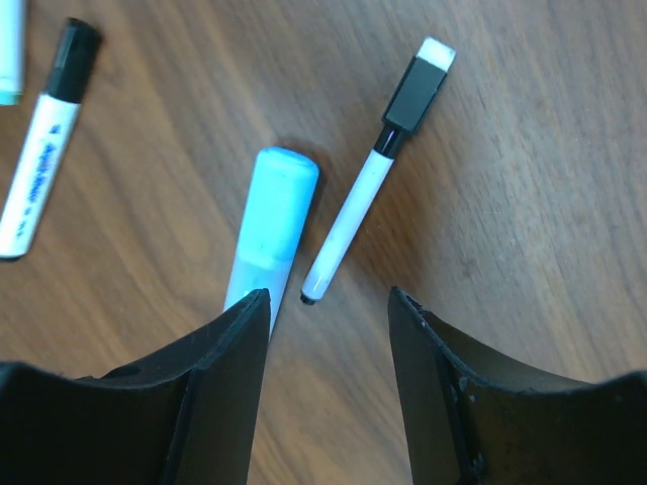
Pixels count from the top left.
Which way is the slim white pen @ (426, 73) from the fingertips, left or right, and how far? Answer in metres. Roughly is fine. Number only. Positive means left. -0.03
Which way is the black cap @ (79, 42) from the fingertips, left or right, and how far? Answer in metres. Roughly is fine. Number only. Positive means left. +0.09
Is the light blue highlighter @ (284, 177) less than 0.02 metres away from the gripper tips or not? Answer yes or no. no
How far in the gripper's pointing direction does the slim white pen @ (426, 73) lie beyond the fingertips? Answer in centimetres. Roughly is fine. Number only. 4
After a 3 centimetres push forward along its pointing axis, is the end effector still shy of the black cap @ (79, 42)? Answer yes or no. yes
